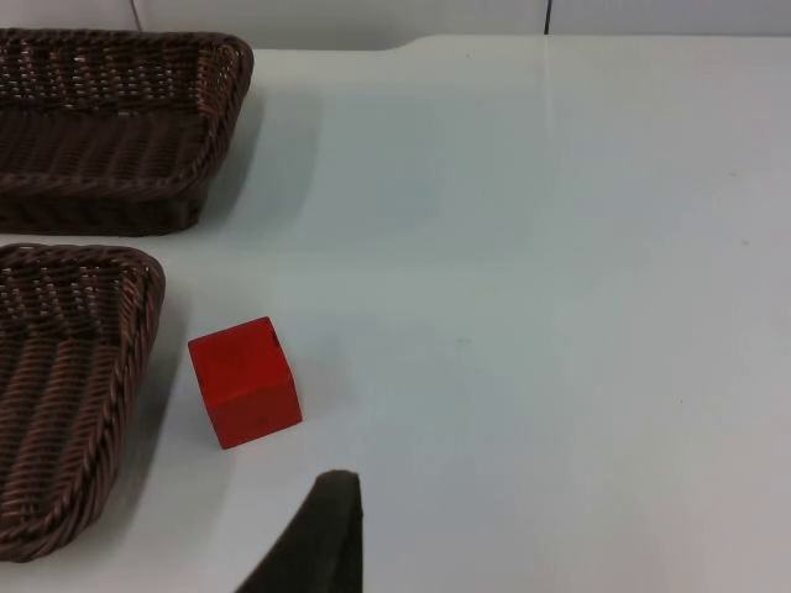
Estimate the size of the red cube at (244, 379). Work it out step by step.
Actual size: about 6.6 cm
Opposite edges: (228, 329), (263, 435)
Apparent size = sqrt((263 - 228)^2 + (435 - 329)^2) = 112 px
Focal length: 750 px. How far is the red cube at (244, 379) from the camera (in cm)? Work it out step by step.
Depth = focal length * actual size / apparent size = 750 * 6.6 / 112 = 44.2 cm
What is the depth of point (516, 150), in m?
0.607
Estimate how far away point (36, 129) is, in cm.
62.2
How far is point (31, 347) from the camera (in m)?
0.483
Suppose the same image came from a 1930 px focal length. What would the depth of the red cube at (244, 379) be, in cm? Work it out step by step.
Depth = focal length * actual size / apparent size = 1930 * 6.6 / 112 = 113.7 cm
